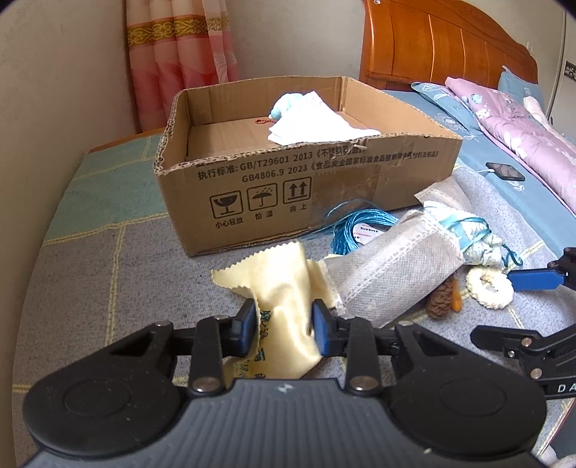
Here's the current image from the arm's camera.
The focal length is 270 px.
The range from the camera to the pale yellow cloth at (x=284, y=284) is 0.14 meters.
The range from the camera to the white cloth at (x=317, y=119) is 0.29 meters.
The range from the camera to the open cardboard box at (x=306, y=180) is 0.18 meters.
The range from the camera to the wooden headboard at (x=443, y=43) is 0.89 meters.
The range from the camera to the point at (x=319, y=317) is 0.12 meters.
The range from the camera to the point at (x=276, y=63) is 1.00 meters.
